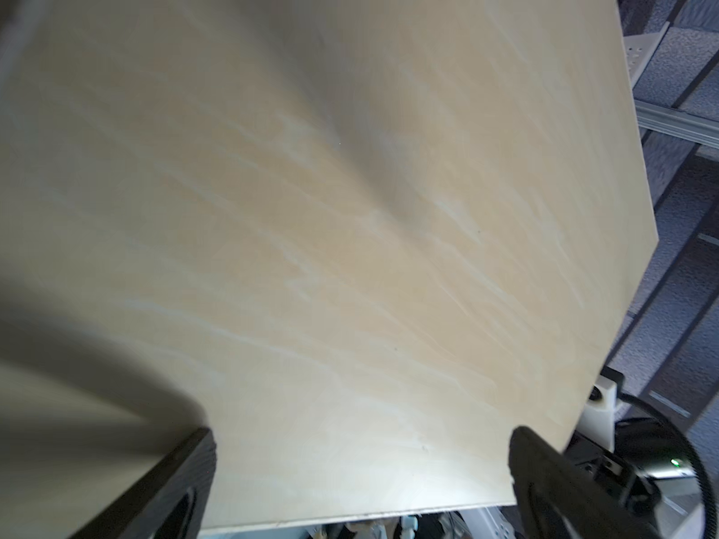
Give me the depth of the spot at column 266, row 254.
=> That's 9.4 centimeters.
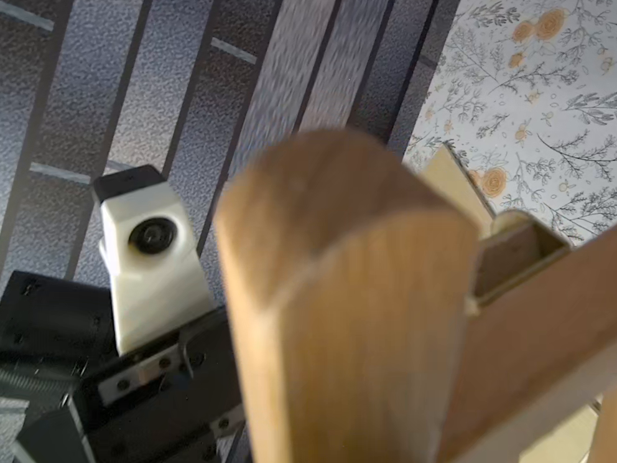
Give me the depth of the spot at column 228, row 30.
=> That's 60.4 centimeters.
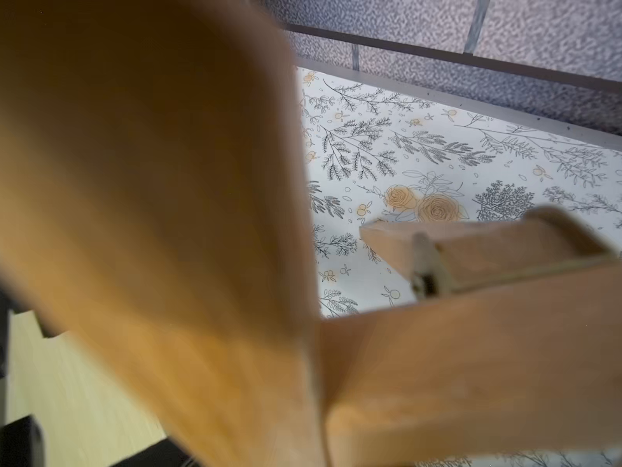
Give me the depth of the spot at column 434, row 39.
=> That's 32.5 centimeters.
